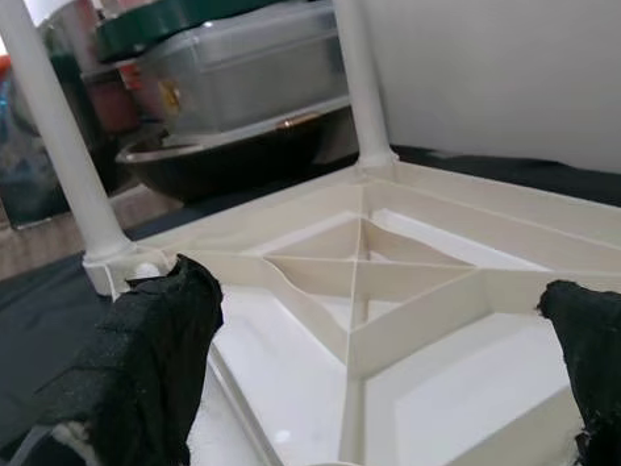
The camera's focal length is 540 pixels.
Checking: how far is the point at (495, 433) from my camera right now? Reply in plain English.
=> Somewhere near 17.1 cm.
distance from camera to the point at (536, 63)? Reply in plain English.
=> Estimated at 56.3 cm.
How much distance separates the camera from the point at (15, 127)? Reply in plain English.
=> 91.8 cm, roughly.
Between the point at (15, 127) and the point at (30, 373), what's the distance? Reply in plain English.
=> ~61.8 cm
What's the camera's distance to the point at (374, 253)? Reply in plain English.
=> The point at (374, 253) sits about 45.1 cm away.
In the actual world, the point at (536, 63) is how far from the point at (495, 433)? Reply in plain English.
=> 50.0 cm or so.
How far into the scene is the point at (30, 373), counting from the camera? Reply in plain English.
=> Close to 43.9 cm.
